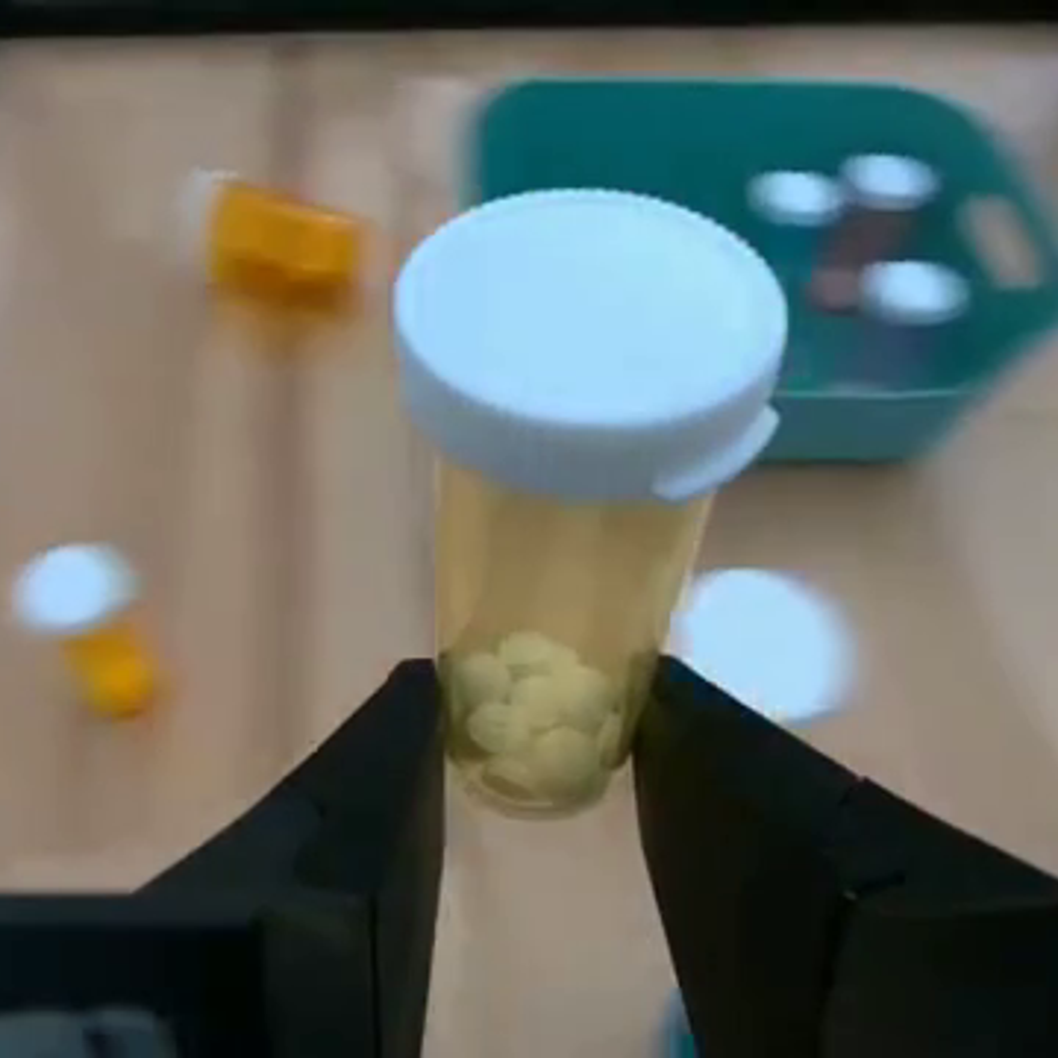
**Could a parallel gripper set to 1.1 centimetres close around the white round cap at column 589, row 304?**
no

**Which is further into the scene, the pale yellow bottle at column 77, row 586 or the white round cap at column 589, row 304? Answer in a sentence.**
Between the pale yellow bottle at column 77, row 586 and the white round cap at column 589, row 304, the more distant from the lens is the pale yellow bottle.

